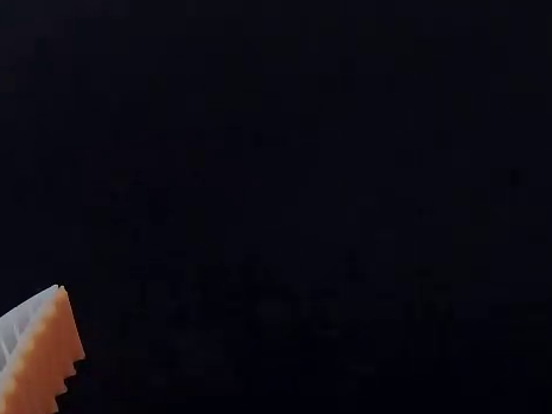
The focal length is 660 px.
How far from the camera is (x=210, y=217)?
0.902 feet

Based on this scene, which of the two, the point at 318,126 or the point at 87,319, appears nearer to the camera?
the point at 87,319

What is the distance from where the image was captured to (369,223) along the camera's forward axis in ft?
0.887

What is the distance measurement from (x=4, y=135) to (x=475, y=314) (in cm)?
24.3

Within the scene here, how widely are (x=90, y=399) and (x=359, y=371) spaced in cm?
10.0

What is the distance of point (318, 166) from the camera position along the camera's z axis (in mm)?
291

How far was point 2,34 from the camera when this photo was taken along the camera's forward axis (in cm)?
36.8

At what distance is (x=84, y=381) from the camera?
0.229 metres

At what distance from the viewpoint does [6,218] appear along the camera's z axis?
277 mm

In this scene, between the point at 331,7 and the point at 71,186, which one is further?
the point at 331,7

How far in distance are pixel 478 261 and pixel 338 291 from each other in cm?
5.9

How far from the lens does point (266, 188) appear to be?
284mm

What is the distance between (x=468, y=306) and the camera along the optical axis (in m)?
0.243

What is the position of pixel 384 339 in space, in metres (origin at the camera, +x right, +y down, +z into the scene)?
(0.040, 0.049, 0.237)

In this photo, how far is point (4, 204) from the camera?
0.282 m

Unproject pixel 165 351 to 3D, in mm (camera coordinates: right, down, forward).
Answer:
(-42, 54, 237)

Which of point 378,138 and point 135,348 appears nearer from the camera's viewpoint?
point 135,348

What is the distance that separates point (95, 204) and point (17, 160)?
0.184 feet

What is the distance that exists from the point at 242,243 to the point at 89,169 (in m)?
0.085

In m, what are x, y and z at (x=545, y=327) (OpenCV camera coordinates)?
(0.104, 0.048, 0.235)

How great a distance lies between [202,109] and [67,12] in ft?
0.450
